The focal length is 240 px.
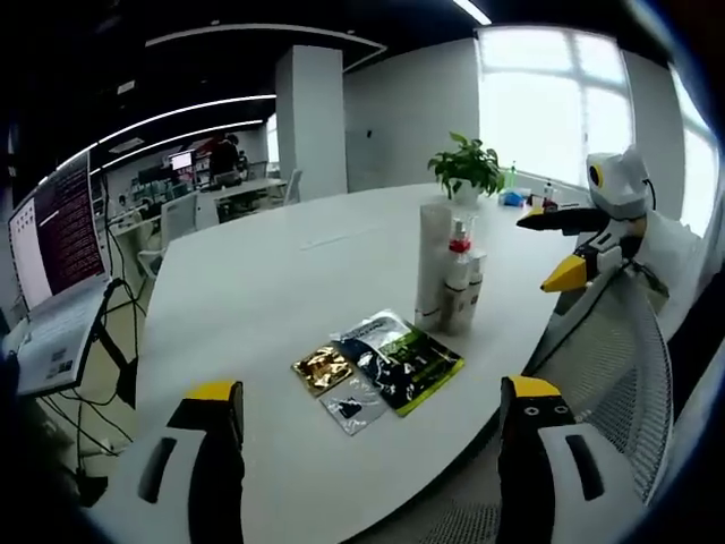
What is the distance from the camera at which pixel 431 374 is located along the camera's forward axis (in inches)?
10.86

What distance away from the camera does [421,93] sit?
2426 millimetres

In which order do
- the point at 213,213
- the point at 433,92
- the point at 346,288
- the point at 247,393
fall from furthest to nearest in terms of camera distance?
the point at 433,92 > the point at 213,213 > the point at 346,288 > the point at 247,393

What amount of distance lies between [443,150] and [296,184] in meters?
1.800

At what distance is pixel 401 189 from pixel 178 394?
1.501 metres

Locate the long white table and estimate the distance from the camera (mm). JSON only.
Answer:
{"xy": [261, 283], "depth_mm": 486}

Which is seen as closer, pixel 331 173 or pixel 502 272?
pixel 502 272

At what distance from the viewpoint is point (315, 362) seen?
11.90 inches

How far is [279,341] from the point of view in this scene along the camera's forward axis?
0.337m

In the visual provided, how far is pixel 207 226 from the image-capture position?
1.969 meters

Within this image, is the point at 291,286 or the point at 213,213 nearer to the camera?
the point at 291,286

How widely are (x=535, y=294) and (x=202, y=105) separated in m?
5.684

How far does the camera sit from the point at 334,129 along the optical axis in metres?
2.838

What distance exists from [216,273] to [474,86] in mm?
2971

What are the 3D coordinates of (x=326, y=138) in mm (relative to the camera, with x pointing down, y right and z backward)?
(-1785, -552, -2841)

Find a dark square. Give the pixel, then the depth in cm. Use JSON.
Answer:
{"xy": [350, 406], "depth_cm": 24.4}

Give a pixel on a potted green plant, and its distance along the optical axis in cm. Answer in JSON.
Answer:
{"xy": [466, 168], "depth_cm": 97.6}

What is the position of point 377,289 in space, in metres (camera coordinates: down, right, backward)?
(0.033, 0.019, -0.456)

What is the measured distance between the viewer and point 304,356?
312 millimetres

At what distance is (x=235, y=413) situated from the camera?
0.072 m
